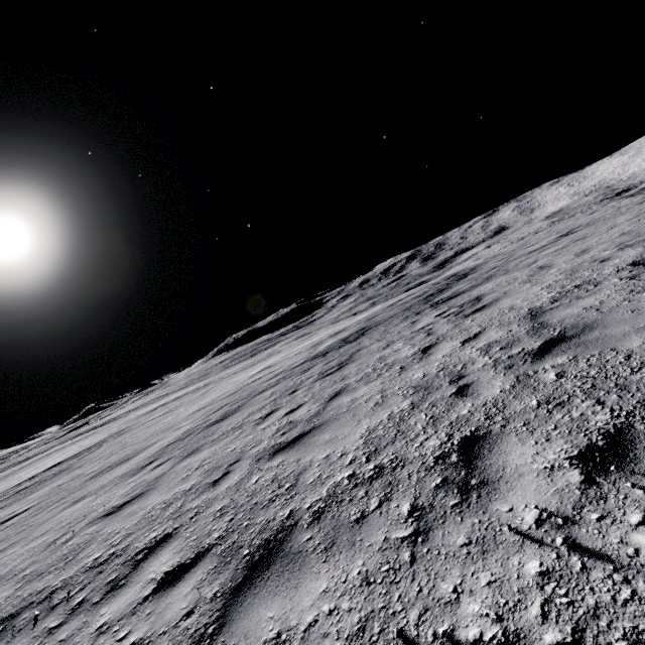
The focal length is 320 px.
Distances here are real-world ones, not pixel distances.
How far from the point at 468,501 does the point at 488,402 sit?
1.54 meters

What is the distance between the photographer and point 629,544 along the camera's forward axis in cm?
175

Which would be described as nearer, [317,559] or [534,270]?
[317,559]

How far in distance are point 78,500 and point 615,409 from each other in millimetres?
11996

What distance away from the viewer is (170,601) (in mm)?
3043

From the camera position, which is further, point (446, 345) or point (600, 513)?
point (446, 345)

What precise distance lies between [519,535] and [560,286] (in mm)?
6509

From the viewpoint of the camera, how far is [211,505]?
4.60 meters

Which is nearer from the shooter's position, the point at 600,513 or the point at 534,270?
the point at 600,513

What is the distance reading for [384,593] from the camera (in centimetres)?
213

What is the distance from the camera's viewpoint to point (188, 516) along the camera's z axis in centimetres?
460

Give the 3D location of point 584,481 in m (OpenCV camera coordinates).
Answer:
(1.81, 1.10, 2.24)

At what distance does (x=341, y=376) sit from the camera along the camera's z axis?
841 cm

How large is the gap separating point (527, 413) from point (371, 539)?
1964mm

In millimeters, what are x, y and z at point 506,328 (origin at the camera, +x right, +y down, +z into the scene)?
(3400, 102, 5961)

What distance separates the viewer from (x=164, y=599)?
3.11m

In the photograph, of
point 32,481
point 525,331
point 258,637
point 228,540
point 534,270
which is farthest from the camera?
point 32,481

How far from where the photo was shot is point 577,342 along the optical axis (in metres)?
4.15

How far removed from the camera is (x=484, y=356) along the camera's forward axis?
515 cm

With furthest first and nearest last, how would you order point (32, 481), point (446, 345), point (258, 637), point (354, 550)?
1. point (32, 481)
2. point (446, 345)
3. point (354, 550)
4. point (258, 637)

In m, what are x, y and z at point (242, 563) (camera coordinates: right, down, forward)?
(-0.76, 2.30, 3.08)

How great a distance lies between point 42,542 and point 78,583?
375cm

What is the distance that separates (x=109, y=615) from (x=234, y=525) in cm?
137
